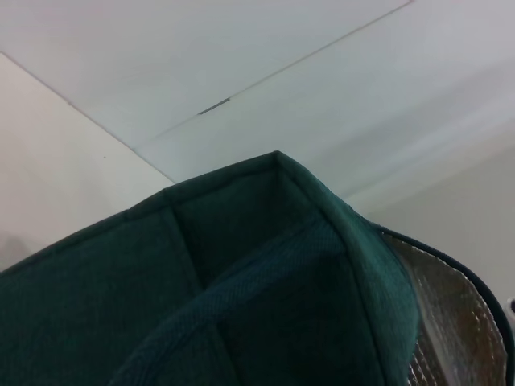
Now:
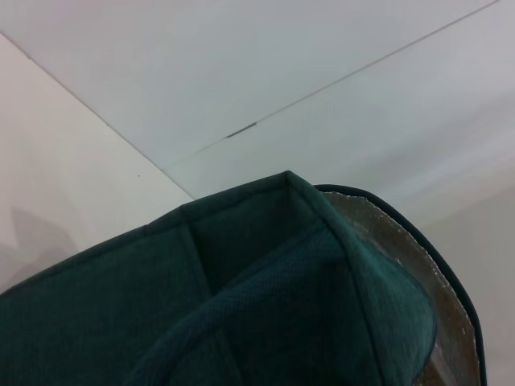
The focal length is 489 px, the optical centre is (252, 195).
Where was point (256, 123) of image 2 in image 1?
[229, 98]
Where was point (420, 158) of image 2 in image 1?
[401, 130]
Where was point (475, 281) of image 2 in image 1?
[457, 250]
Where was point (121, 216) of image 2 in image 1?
[86, 203]
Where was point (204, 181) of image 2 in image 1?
[179, 160]
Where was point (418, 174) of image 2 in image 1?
[399, 147]
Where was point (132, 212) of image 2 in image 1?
[98, 198]
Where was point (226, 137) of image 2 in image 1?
[199, 114]
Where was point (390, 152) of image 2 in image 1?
[371, 125]
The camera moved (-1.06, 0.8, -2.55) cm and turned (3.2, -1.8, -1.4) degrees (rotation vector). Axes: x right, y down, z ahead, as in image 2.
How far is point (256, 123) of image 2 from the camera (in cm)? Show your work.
Same point in image 1: (229, 98)
Lens distortion: small
Without the rotation = (229, 98) rotated by (-3.2, 1.8, 1.4) degrees = (247, 126)
Shift in x = 247 - 256 = -9 px, too small to triangulate
Depth by eye: about 63.8 cm
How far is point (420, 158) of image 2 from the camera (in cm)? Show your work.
Same point in image 1: (401, 130)
Lens distortion: small
Without the rotation = (401, 130) rotated by (-3.2, 1.8, 1.4) degrees = (418, 161)
Shift in y = 161 - 158 = 3 px, too small to triangulate
Depth by eye: about 96.9 cm
